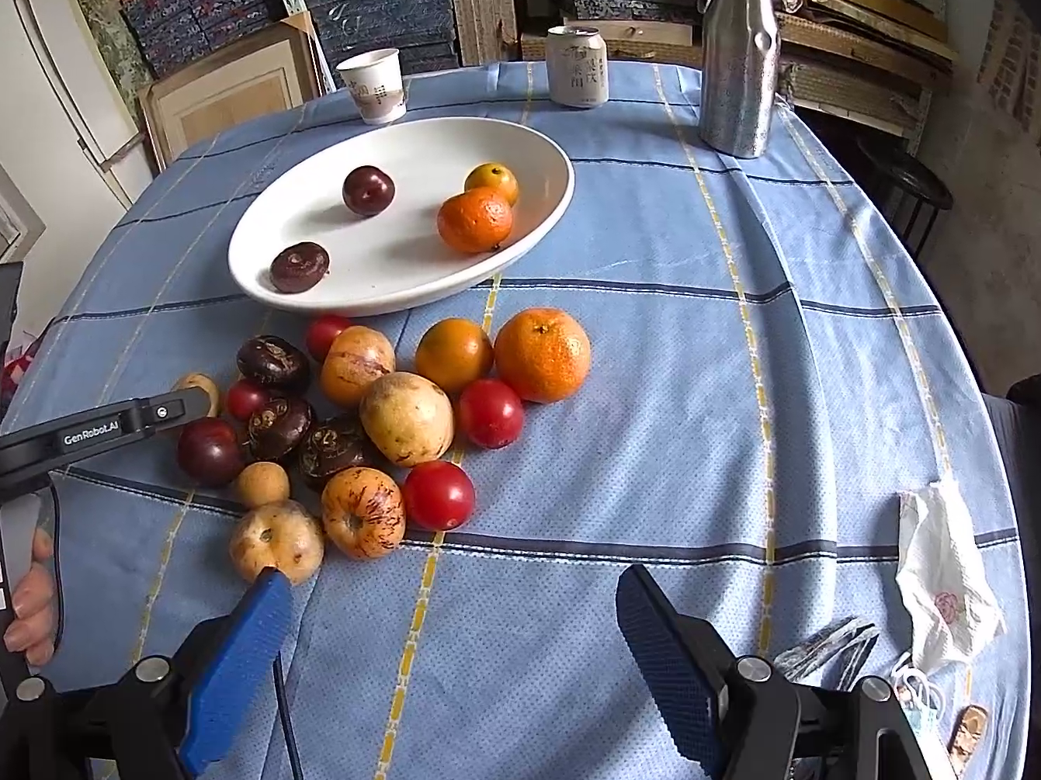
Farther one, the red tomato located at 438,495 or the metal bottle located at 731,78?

I'd go with the metal bottle.

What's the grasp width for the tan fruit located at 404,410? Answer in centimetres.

roughly 3.9 centimetres

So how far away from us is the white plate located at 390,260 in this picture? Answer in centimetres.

The white plate located at 390,260 sits about 30.4 centimetres away.

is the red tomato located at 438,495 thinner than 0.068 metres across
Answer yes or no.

Yes.

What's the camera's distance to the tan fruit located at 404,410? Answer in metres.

Around 0.206 metres.

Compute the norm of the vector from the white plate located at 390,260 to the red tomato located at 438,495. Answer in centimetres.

They're about 18.2 centimetres apart.

